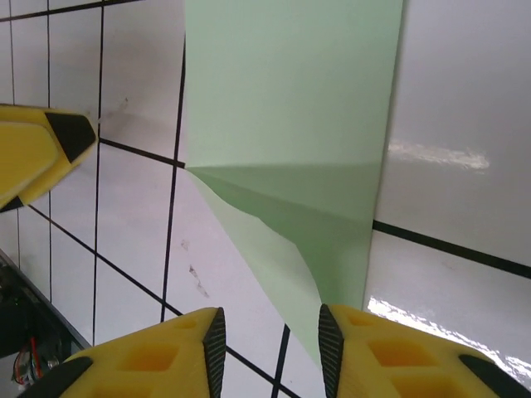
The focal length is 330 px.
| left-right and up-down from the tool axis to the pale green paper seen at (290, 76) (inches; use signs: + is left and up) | -0.4, 2.2 |
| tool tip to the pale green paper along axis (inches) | 3.7 |
